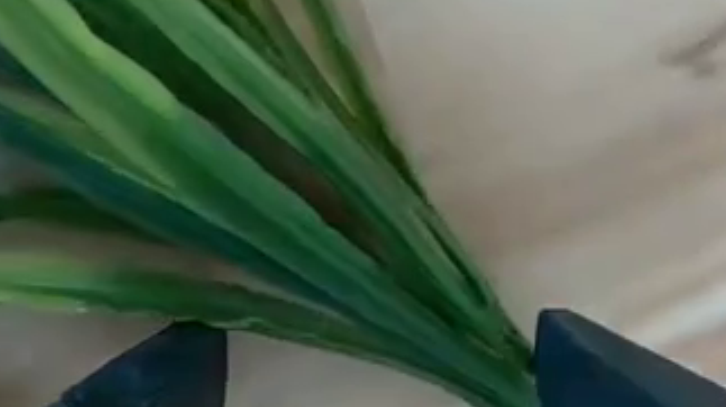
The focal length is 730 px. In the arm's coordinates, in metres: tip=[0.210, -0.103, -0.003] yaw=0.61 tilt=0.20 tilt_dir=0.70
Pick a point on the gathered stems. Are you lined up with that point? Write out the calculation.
Gathered stems: at (466, 338)
Where the gripper would land: (391, 348)
Gap right in the image ≈ 0.011 m
Gap up in the image ≈ 0.001 m
Image right, in the arm's axes = (cos(yaw), sin(yaw)) = (cos(0.61), sin(0.61)) = (0.820, 0.573)
Image up, in the arm's axes = (-sin(yaw), cos(yaw)) = (-0.573, 0.820)
Move = gap right × image right + gap up × image up = 0.011 × (0.820, 0.573) + 0.001 × (-0.573, 0.820) = (0.008, 0.007) m
New position = tip + move = (0.210, -0.103) + (0.008, 0.007) = (0.218, -0.096) m
Distance to move = √(0.008² + 0.007²) = 0.011 m
Lined up (within 0.02 m)? 0.011 < 0.02, so yes
